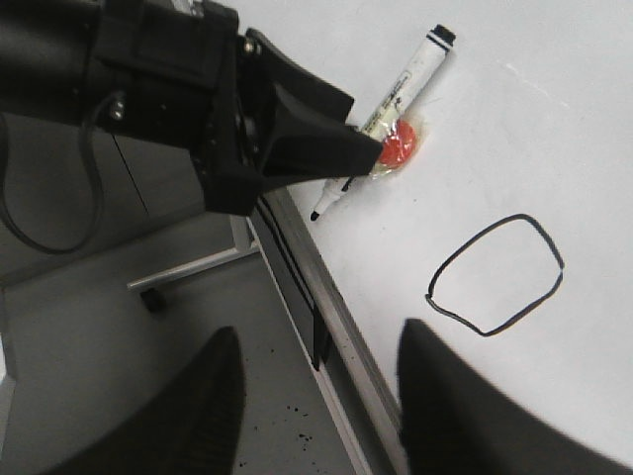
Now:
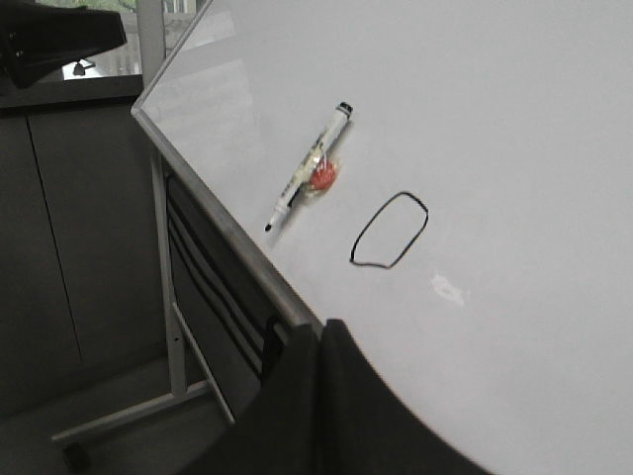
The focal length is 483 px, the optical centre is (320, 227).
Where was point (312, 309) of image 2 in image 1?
[369, 346]
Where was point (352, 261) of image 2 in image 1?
[430, 300]
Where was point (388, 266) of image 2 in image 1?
[483, 332]
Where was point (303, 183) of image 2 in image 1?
hidden
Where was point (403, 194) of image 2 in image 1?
[524, 219]
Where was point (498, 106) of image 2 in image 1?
out of view
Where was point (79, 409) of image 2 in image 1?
[152, 255]
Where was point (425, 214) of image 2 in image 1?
[559, 269]
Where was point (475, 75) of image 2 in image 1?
out of view
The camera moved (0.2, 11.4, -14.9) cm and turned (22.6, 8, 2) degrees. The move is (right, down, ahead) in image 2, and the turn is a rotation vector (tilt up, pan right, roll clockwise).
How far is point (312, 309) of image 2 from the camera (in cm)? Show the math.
Same point in image 1: (369, 346)
Lens distortion: small
Without the rotation = (369, 346) rotated by (-22.6, -8, -2) degrees = (312, 581)
Disparity in y = 581 − 309 = 272 px
Pixels from centre = 581 − 227 = 354 px
Depth = (focal length × move down − pixels from centre × move ahead) ÷ disparity = (483 × 11.4 − 354 × (-14.9)) ÷ 272 = (5506.2 − (-5274.6)) ÷ 272 = 10780.8 ÷ 272 = 39.6 cm
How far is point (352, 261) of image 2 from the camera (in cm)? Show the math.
Same point in image 1: (430, 300)
Lens distortion: small
Without the rotation = (430, 300) rotated by (-22.6, -8, -2) degrees = (378, 511)
Disparity in y = 511 − 261 = 250 px
Pixels from centre = 511 − 227 = 284 px
Depth = (focal length × move down − pixels from centre × move ahead) ÷ disparity = (483 × 11.4 − 284 × (-14.9)) ÷ 250 = (5506.2 − (-4231.6)) ÷ 250 = 9737.8 ÷ 250 = 39.0 cm
